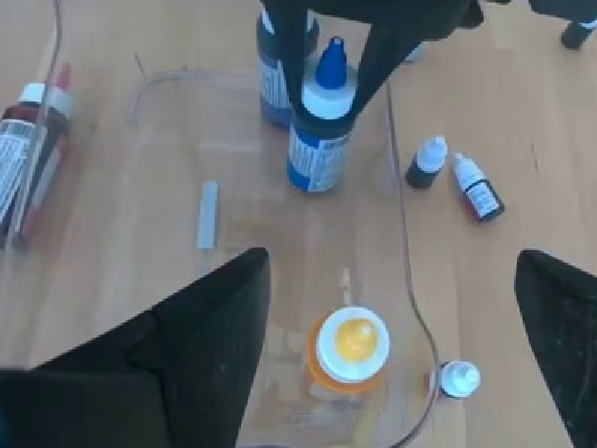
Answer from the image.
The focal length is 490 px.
**Quick one: lateral offset from the jaws to the small bottle near (477, 190)?**
Right: 71 mm

**What distance along the pointing axis separates the jaws from the blue bottle near (324, 122)?**
142 mm

**On which side, left or right, of the fingers is the blue bottle near (324, 122)?**
Left

**What's the forward offset of the small bottle near (477, 190) from the fingertips along the tool axis?**
200 mm

